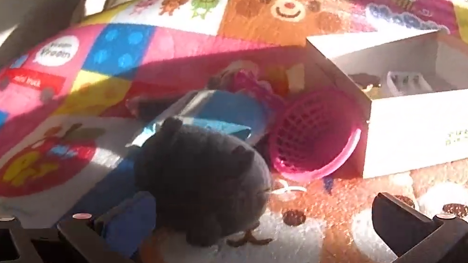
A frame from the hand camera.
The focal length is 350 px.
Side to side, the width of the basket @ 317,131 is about 8 cm.
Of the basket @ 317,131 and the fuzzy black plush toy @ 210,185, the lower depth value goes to the fuzzy black plush toy.
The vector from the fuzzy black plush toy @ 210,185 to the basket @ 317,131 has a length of 11 cm.
